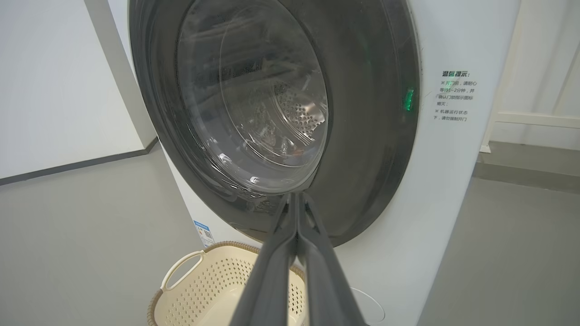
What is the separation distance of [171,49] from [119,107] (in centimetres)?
126.2

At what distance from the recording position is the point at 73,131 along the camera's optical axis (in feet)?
4.04

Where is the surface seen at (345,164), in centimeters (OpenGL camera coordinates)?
(6.1, -0.1, -25.0)

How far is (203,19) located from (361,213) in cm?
34.8

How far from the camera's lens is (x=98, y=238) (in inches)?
29.46

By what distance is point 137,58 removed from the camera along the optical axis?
1.194 ft

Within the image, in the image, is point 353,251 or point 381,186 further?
point 353,251

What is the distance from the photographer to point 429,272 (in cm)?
30.6

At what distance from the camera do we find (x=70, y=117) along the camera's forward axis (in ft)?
3.94

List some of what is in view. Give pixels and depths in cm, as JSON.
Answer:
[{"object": "door", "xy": [362, 136], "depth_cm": 22.1}]

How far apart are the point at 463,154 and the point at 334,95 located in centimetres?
14.6

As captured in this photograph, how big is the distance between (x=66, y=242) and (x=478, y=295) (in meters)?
1.23

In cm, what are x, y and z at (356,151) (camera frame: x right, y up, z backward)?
(6.9, 1.3, -23.3)

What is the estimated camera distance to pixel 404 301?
35.2cm

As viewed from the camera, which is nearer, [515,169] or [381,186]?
[381,186]

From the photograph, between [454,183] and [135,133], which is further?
[135,133]

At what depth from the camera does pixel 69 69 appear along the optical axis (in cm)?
111.6

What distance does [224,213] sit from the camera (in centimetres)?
43.0
